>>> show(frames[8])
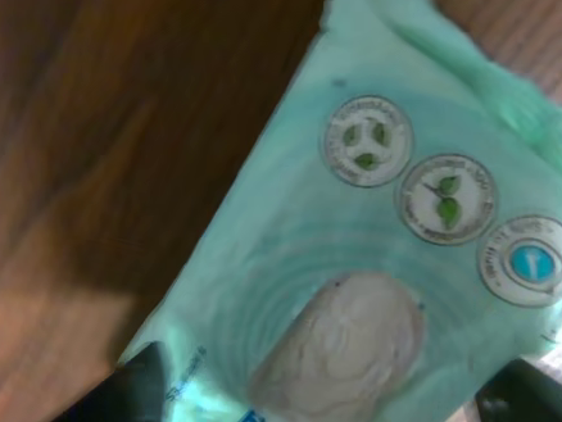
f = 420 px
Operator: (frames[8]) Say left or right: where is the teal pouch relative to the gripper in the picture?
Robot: Right.
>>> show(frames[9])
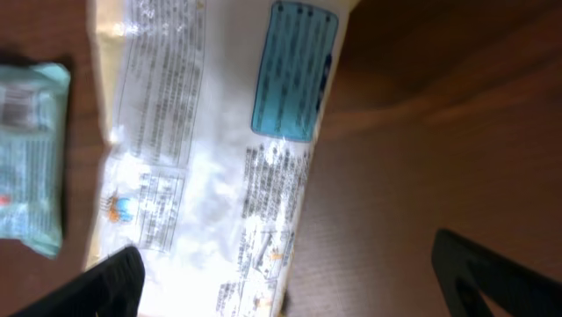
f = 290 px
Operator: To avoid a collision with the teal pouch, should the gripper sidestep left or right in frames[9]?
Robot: Right.
